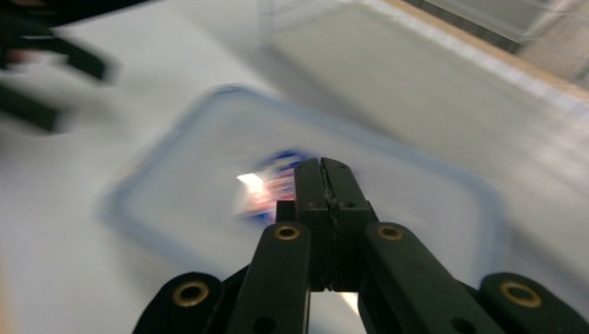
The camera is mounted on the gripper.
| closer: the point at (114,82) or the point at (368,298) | the point at (368,298) |
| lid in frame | yes |
